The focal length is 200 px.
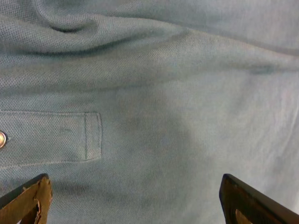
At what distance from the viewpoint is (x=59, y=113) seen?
0.141m

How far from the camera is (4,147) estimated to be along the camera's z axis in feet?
0.406

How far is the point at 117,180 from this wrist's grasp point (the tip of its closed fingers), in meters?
0.080

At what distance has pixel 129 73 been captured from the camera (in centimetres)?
17.1

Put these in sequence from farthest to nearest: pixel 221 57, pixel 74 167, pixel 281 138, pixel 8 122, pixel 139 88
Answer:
pixel 281 138 → pixel 221 57 → pixel 139 88 → pixel 74 167 → pixel 8 122

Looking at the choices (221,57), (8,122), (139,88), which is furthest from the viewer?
(221,57)

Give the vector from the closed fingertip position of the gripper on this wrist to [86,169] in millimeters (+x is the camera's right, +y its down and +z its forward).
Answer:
(-42, 11, 59)

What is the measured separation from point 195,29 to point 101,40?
0.104 m

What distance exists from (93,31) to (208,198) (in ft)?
0.685

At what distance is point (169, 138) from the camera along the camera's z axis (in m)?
0.197

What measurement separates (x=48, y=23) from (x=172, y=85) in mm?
116

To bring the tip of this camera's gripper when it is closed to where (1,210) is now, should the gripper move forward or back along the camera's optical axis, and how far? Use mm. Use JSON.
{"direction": "back", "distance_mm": 36}

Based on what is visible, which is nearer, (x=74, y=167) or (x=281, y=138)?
(x=74, y=167)

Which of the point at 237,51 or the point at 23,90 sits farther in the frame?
the point at 237,51

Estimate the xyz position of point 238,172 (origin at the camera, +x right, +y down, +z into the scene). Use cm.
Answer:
(11.1, 7.6, 26.0)

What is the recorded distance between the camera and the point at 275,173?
31.0cm

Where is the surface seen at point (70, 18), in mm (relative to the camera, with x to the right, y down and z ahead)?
(-57, -68, 143)

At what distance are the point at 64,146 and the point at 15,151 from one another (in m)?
0.031

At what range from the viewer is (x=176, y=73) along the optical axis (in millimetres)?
198

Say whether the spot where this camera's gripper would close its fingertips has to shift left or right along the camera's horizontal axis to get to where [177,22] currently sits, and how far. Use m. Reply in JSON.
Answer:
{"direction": "right", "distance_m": 0.033}

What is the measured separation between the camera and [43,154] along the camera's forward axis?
0.136 meters

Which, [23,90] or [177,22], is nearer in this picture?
[23,90]

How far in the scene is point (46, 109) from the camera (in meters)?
0.137

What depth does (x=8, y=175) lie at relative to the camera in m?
0.125

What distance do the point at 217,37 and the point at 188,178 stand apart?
0.517 feet

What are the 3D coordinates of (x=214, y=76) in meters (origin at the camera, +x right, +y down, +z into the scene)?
(0.072, -0.040, 0.229)

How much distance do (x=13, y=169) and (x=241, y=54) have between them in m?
0.261
